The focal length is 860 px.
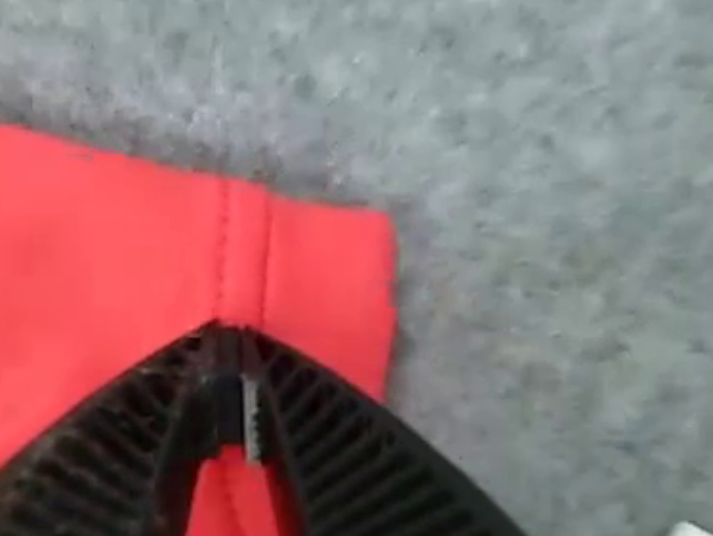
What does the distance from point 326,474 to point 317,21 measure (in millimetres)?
70

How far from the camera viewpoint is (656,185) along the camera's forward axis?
0.148m

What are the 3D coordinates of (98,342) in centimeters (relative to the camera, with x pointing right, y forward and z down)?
(-4.1, 13.4, 1.2)

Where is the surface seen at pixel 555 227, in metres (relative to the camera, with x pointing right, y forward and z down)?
(0.033, 0.147, -0.007)

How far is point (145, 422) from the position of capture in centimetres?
10.9

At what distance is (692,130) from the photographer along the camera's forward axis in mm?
146

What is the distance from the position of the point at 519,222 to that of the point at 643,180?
0.85 inches

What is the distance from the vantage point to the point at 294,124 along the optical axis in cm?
13.7

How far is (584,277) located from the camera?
0.150 m

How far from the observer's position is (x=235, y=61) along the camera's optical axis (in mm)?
133

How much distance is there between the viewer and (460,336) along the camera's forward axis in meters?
0.149

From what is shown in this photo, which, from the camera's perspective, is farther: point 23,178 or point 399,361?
point 399,361

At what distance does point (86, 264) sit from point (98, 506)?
0.162 ft

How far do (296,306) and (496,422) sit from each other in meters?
0.043

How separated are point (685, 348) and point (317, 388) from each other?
0.073 m

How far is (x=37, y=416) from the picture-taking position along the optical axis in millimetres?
135

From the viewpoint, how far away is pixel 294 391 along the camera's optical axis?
0.119 m

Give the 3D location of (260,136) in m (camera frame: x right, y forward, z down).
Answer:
(-0.015, 0.136, -0.021)
